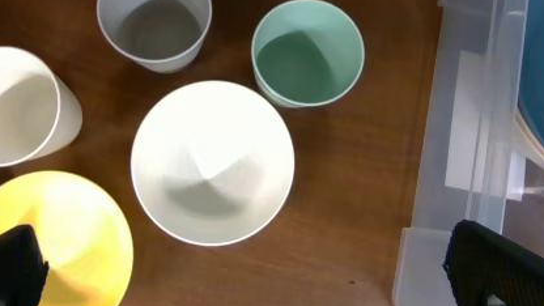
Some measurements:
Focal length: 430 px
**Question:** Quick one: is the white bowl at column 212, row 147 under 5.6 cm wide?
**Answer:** No

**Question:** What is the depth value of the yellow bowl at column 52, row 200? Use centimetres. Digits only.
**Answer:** 33.7

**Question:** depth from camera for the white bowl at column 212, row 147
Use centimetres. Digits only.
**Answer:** 35.8

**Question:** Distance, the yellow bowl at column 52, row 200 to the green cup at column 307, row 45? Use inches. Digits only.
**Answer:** 9.6

